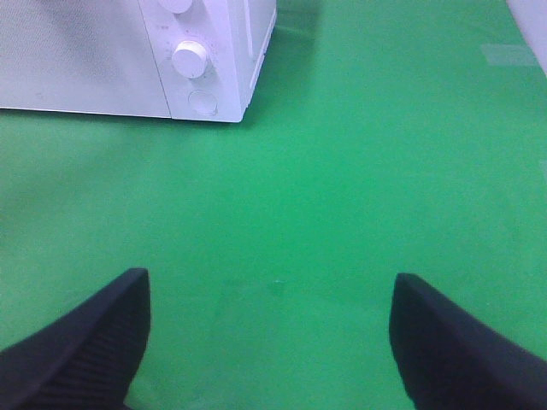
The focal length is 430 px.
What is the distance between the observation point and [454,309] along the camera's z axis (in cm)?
9.6

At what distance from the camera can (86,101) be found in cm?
53.6

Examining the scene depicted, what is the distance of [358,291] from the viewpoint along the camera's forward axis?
0.388 metres

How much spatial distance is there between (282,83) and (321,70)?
0.062 metres

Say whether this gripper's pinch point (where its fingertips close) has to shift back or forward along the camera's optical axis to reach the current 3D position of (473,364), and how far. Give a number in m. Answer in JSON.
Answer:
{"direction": "back", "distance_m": 0.040}

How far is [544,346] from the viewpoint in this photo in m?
0.351

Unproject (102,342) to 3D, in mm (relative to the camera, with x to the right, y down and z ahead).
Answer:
(-34, 31, 87)

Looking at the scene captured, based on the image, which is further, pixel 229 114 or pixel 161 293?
pixel 229 114

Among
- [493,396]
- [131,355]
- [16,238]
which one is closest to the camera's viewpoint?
[493,396]

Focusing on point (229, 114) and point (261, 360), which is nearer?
point (261, 360)

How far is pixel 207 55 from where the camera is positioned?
0.461 meters

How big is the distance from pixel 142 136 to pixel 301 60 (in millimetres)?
256

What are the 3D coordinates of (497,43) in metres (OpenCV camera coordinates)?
(0.328, -0.214, 0.633)

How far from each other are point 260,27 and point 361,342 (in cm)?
42.0

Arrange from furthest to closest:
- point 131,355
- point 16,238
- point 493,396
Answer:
point 16,238 > point 131,355 > point 493,396

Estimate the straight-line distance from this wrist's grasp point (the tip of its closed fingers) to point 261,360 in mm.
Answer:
256

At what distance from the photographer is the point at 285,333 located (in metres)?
0.366

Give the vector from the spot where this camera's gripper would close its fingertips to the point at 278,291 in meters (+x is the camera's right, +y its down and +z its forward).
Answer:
(0.004, 0.062, 0.271)

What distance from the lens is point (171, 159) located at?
1.670 ft

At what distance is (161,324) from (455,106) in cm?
43.4

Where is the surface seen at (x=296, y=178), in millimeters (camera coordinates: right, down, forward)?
(26, -13, 480)

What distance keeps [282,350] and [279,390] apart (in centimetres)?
3.1

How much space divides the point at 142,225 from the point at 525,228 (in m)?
0.386

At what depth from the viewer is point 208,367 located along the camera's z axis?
0.350 m

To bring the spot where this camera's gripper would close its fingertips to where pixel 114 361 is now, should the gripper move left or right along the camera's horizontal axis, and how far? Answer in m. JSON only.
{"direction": "left", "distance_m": 0.035}

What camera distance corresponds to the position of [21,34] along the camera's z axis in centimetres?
47.3

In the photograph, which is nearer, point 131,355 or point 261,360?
point 131,355
